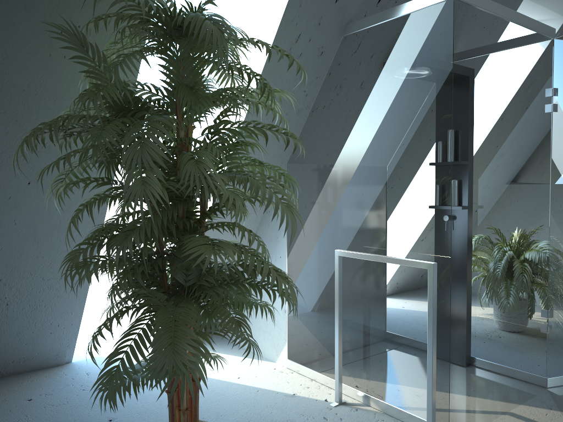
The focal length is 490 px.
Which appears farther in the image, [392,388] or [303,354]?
[303,354]

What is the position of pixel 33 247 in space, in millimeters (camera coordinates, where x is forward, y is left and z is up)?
(2610, 1326, -196)

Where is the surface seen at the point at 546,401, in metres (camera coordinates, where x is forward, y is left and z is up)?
(2.72, -1.48, -1.07)

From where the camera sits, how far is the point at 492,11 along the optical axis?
239 cm

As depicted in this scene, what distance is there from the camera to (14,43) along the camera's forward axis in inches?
76.3

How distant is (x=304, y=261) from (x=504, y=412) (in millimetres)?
1376

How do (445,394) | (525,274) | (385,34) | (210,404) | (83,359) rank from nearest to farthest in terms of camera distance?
(445,394) → (385,34) → (210,404) → (525,274) → (83,359)

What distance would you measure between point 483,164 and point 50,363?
3159mm

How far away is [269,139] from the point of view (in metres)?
2.98

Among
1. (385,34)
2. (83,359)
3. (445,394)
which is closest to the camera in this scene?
(445,394)

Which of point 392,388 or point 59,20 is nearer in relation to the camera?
point 59,20

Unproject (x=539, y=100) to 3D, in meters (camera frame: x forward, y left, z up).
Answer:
(2.89, -1.53, 0.66)

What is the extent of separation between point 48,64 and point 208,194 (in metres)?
1.15

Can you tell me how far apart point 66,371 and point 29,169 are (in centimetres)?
156

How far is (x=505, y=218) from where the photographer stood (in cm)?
308

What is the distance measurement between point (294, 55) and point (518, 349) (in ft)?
7.37

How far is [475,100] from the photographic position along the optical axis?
10.5 ft

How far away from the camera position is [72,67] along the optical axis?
211cm

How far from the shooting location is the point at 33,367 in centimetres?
322

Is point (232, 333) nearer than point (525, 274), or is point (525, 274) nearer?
point (232, 333)

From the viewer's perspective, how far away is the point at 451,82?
2.23m

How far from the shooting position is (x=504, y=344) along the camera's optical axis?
10.2 ft

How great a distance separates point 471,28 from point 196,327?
2851mm
